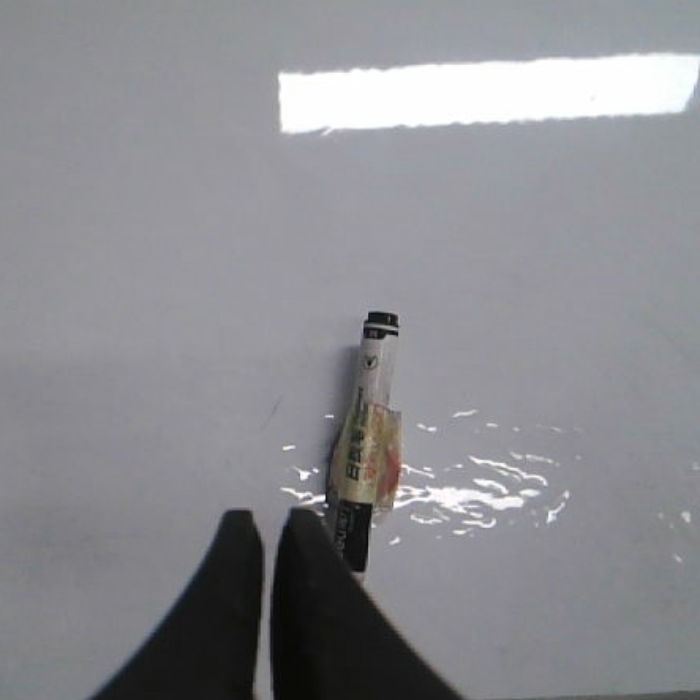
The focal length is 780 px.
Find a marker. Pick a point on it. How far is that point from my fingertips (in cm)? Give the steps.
Where the fingertips would meet: at (268, 565), depth: about 11.6 cm
Marker: at (362, 474), depth: about 31.9 cm
Forward = object depth - fingertip depth = 31.9 - 11.6 = 20.3 cm
Right of the fingertips: about 3.8 cm
Down from the fingertips: about 2.0 cm
Distance = sqrt(forward^2 + right^2 + down^2) = sqrt(20.3^2 + 3.8^2 + 2.0^2) = 20.7 cm
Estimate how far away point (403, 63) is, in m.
0.37
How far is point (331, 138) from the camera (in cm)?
36.0
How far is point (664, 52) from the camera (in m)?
0.37
